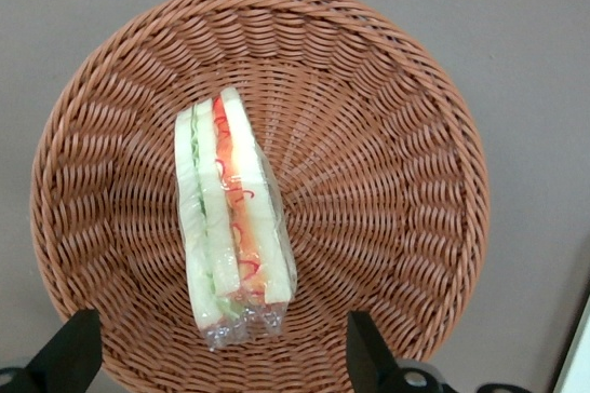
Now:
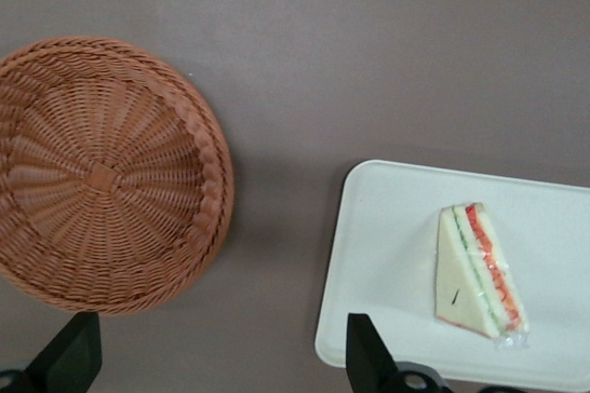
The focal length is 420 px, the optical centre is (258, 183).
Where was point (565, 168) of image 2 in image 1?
out of view
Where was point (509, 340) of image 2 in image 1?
out of view
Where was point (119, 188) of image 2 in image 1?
hidden
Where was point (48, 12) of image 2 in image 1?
out of view
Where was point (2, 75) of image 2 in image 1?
[151, 33]
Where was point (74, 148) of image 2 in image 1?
hidden
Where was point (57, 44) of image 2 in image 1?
out of view
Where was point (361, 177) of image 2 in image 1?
out of view
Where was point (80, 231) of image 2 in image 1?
hidden
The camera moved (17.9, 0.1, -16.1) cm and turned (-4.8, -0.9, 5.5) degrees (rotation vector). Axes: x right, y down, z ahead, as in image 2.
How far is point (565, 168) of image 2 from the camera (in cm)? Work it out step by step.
In image 1: out of view, so can't triangulate
Depth ≈ 48.3 cm
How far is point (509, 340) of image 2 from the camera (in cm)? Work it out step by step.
In image 1: out of view, so can't triangulate
Depth ≈ 41.1 cm
